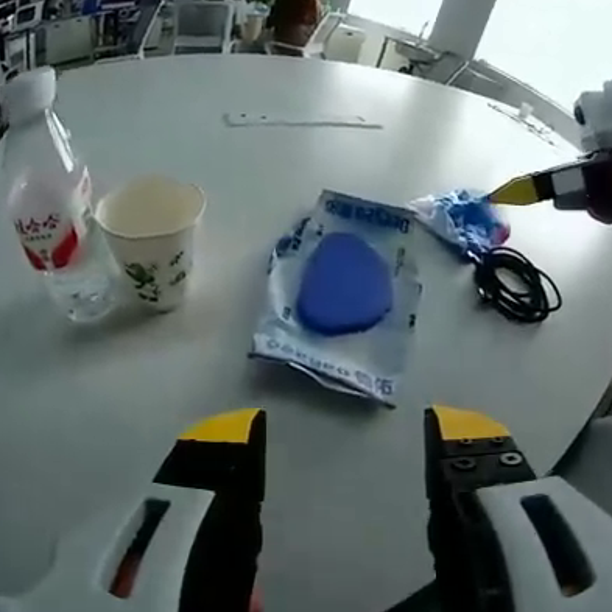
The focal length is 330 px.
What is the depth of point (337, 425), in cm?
19.3
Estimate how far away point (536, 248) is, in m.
0.425
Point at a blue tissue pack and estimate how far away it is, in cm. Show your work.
Location: (341, 301)
Edges: (268, 278), (416, 311)
Size in the image = √((416 − 268)² + (311 − 278)²) = 152 px
Physical size ≈ 12.1 cm
Distance = focal length × physical size / size in the image = 330 × 12.1 / 152 = 26.3 cm
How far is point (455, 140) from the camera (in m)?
0.658
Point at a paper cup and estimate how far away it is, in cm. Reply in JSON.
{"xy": [147, 220], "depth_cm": 19.5}
